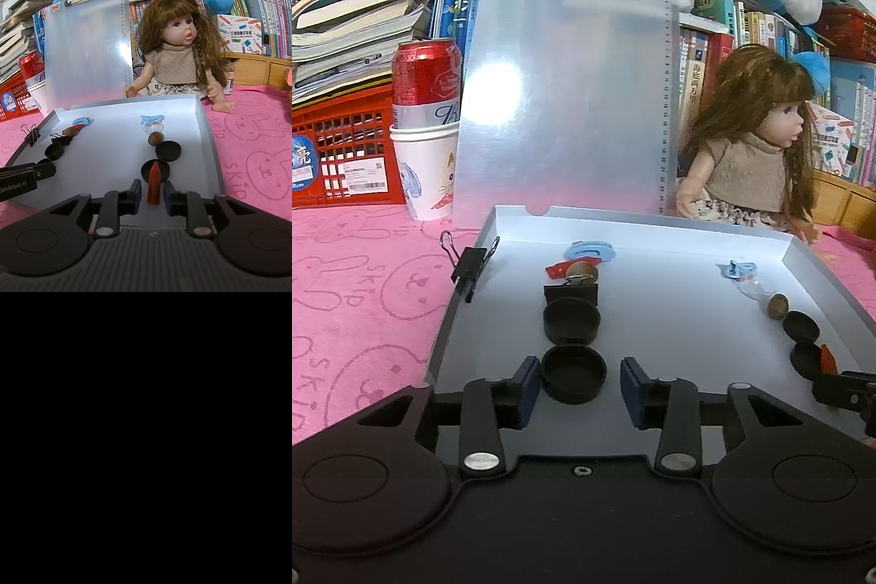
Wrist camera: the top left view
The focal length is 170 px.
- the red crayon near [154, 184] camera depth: 16.6 centimetres
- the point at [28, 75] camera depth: 30.6 centimetres
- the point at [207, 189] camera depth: 16.6 centimetres
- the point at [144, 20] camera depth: 23.7 centimetres
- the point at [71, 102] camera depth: 35.9 centimetres
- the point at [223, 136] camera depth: 23.3 centimetres
